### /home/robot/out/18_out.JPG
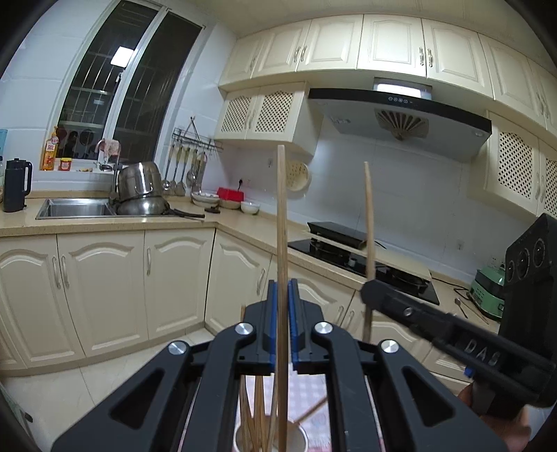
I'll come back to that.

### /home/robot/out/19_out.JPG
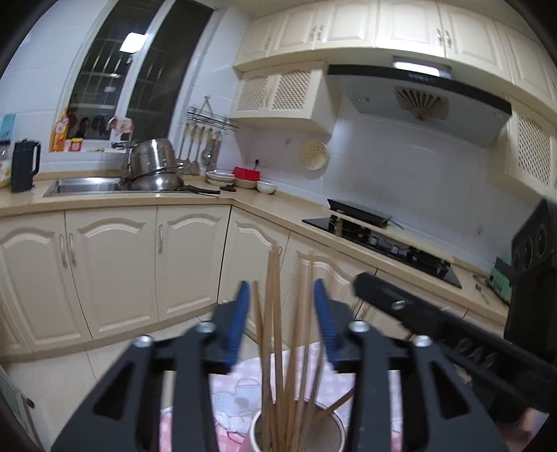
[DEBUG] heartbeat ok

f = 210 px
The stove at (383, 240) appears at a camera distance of 86 cm.
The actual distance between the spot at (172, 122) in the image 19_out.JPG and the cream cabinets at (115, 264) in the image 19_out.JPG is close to 107 cm.
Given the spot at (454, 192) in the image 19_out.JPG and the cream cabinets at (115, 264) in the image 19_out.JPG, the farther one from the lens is the spot at (454, 192) in the image 19_out.JPG.
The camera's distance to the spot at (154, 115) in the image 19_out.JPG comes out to 113 cm.
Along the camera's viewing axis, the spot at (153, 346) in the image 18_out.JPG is 98 cm out.
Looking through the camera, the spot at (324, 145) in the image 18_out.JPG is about 139 cm away.
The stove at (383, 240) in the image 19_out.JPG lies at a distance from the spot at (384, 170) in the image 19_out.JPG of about 55 cm.
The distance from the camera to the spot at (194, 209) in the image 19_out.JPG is 98 cm.
